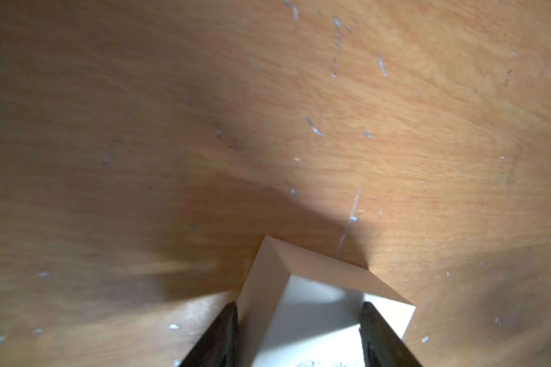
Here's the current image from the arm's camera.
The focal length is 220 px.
Question: How far left/right must the TCP travel to sit in line with the drawer-style jewelry box at (312, 329)? Measure in centimeters.
Answer: 0.9 to the right

